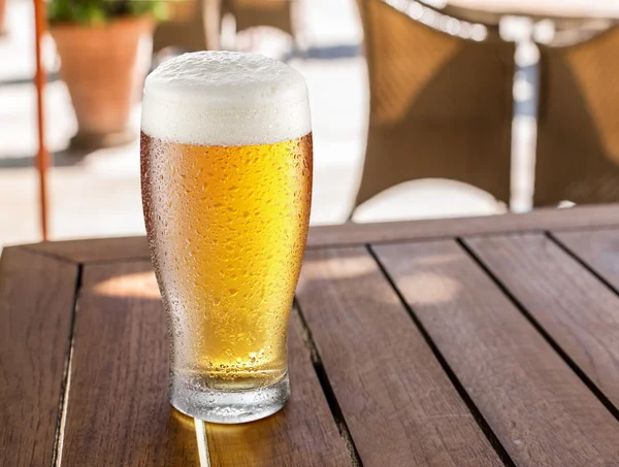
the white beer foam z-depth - 67.9 cm
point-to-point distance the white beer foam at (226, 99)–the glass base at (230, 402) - 14.2 cm
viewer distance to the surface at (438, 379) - 74.9 cm
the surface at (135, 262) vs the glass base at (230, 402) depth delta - 21.2 cm
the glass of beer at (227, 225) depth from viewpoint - 68.1 cm
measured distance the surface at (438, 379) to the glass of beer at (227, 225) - 14.3 cm
